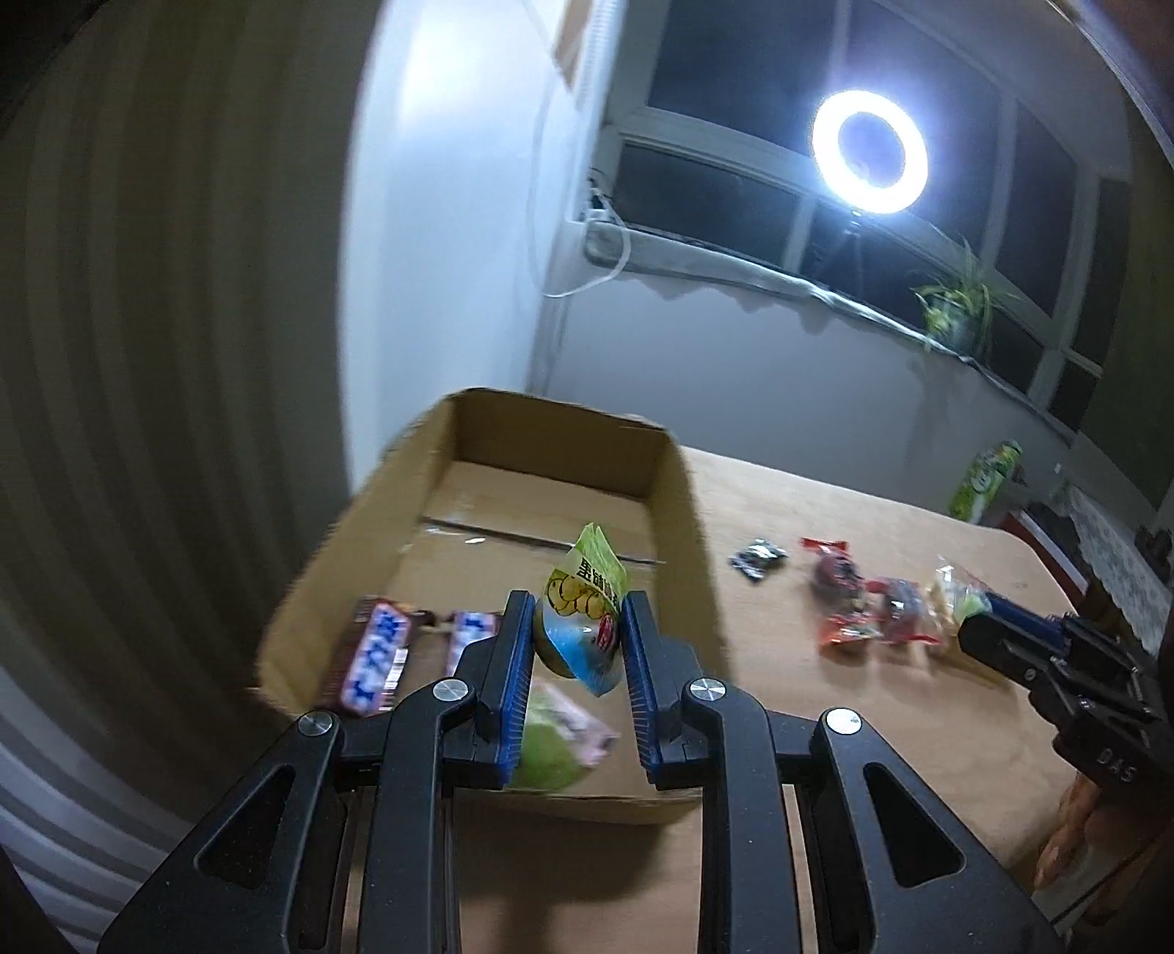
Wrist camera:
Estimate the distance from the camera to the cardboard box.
33.8 centimeters
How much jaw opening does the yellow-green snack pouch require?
2.0 centimeters
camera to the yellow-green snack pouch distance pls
10.3 centimeters
